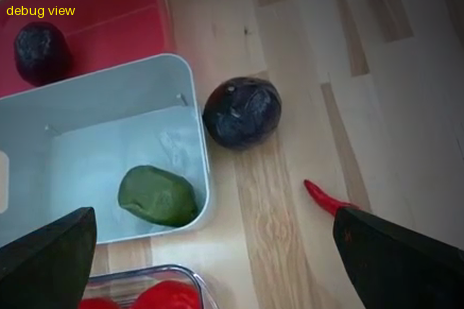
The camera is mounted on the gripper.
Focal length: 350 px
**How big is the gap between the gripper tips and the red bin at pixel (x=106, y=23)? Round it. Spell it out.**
Thirty-five centimetres

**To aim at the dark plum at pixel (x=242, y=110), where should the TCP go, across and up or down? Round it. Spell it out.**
Right by four centimetres, up by zero centimetres

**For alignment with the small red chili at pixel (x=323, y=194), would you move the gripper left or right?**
Right

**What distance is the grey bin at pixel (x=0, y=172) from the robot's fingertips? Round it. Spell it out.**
Twenty-nine centimetres

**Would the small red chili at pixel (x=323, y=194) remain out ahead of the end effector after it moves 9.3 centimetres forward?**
Yes

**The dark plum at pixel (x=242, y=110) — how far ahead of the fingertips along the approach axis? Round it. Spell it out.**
Seventeen centimetres

